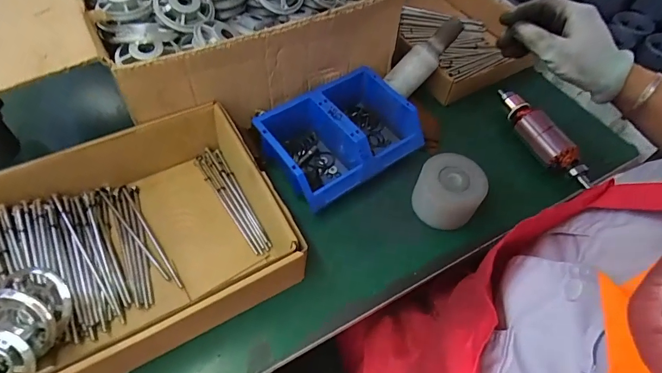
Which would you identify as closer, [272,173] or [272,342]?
[272,342]

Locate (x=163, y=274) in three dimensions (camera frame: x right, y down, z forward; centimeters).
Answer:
(-20.2, 10.6, 47.7)

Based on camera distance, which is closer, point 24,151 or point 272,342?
point 272,342

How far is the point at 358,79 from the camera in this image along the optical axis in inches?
24.60

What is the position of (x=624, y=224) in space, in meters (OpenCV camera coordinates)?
(0.193, 0.025, 0.264)

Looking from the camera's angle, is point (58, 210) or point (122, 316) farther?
point (58, 210)

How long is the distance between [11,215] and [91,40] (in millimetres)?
232

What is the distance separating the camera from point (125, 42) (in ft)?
1.615

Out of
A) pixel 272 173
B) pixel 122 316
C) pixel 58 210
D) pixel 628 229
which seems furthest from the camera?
pixel 272 173

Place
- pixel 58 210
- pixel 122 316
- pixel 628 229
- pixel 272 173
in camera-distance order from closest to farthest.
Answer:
pixel 628 229, pixel 122 316, pixel 58 210, pixel 272 173

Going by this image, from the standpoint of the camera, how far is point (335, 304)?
1.646 feet

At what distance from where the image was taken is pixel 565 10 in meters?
0.411

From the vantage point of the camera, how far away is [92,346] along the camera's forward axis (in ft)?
1.411

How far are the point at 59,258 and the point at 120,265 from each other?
0.222 ft

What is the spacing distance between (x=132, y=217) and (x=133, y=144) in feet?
0.326

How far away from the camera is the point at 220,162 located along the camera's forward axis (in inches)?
22.82

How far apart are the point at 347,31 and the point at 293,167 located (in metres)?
0.231

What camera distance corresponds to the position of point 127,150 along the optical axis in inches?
20.92

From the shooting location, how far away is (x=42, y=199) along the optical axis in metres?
0.494

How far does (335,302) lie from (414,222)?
0.181 m

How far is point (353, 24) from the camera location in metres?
0.576

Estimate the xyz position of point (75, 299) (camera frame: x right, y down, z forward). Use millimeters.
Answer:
(-287, 127, 443)

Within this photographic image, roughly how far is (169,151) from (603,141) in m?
0.705
